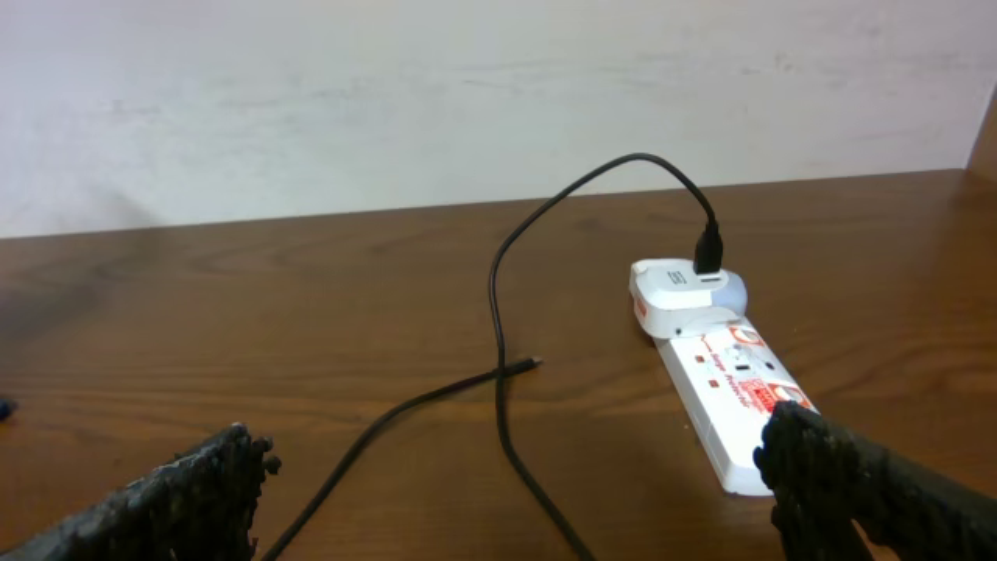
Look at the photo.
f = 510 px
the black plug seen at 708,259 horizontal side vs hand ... right
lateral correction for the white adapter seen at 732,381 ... right
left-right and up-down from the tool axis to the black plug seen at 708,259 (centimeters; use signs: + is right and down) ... [14.2, 5.7]
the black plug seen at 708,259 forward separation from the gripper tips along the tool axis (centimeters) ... 24.1
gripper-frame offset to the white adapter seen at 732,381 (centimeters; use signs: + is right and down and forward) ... [13.9, 10.5, 17.2]
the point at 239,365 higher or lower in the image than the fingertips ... higher
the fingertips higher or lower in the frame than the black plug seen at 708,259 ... lower
